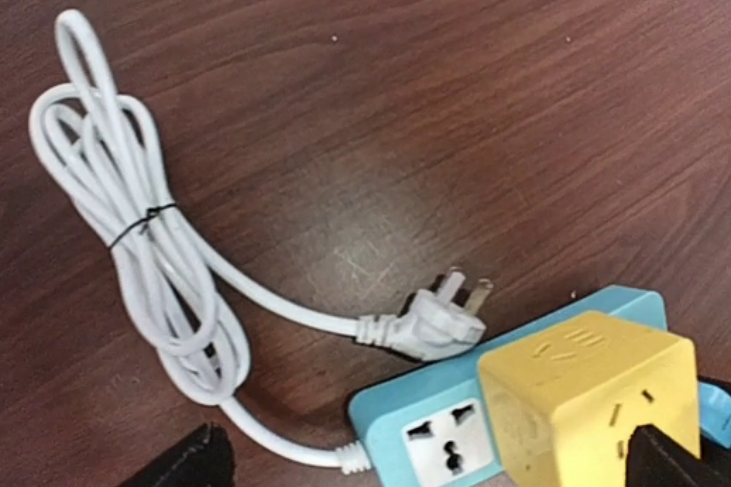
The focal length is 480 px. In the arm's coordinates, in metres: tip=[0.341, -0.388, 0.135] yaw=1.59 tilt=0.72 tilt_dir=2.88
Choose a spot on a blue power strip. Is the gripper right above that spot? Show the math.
Blue power strip: pixel (391, 405)
Going straight down, the gripper lands at: (374, 401)
Gap right in the picture ≈ 0.006 m
Gap up in the picture ≈ -0.001 m
Picture right, in the arm's axes = (cos(yaw), sin(yaw)) = (cos(1.59), sin(1.59)) = (-0.019, 1.000)
Picture up, in the arm's axes = (-sin(yaw), cos(yaw)) = (-1.000, -0.019)
Move = gap right × picture right + gap up × picture up = 0.006 × (-0.019, 1.000) + (-0.001) × (-1.000, -0.019) = (0.001, 0.006) m
Target = tip + move = (0.341, -0.388) + (0.001, 0.006) = (0.342, -0.382) m
Distance to move = √(0.001² + 0.006²) = 0.006 m
Lined up (within 0.02 m)? 0.006 < 0.02, so yes
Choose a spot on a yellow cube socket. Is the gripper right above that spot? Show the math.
Yellow cube socket: pixel (570, 424)
Going straight down, the gripper lands at: (374, 401)
Gap right in the picture ≈ 0.045 m
Gap up in the picture ≈ 0.001 m
Picture right, in the arm's axes = (cos(yaw), sin(yaw)) = (cos(1.59), sin(1.59)) = (-0.019, 1.000)
Picture up, in the arm's axes = (-sin(yaw), cos(yaw)) = (-1.000, -0.019)
Move = gap right × picture right + gap up × picture up = 0.045 × (-0.019, 1.000) + 0.001 × (-1.000, -0.019) = (-0.002, 0.045) m
Target = tip + move = (0.341, -0.388) + (-0.002, 0.045) = (0.339, -0.343) m
Distance to move = √((-0.002)² + 0.045²) = 0.045 m
Lined up (within 0.02 m)? 0.045 ≥ 0.02, so no
